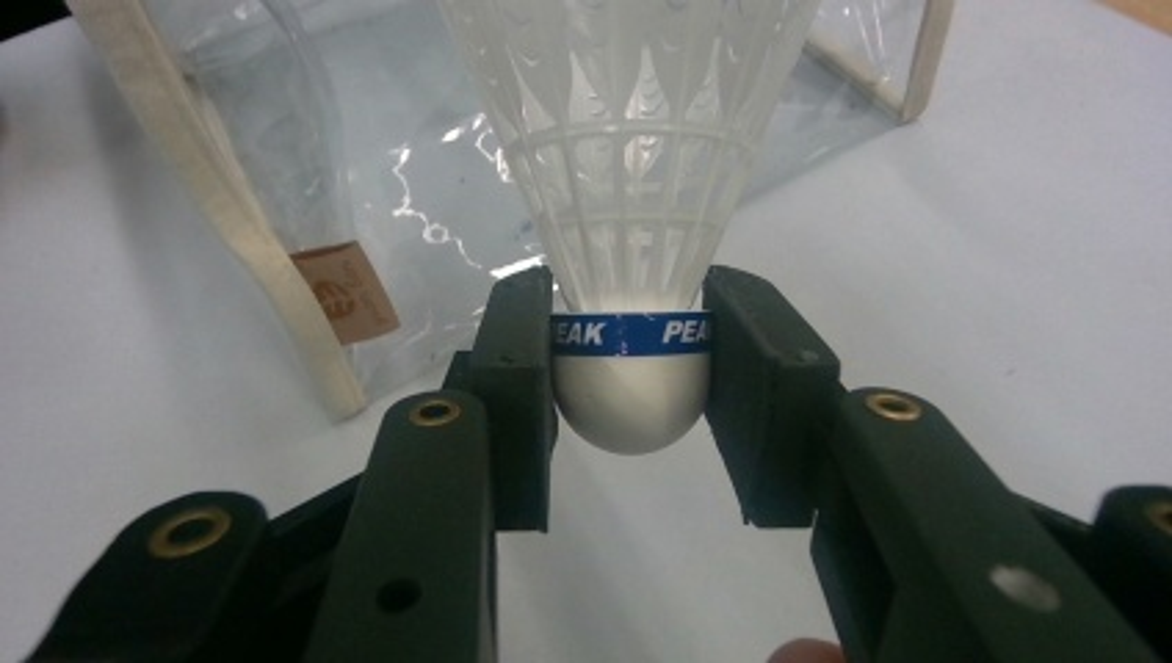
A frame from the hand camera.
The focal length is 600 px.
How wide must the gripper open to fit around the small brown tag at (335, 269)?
17 millimeters
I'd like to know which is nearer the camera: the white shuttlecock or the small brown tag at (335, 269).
the white shuttlecock
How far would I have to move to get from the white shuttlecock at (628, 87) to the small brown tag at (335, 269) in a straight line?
100 millimeters
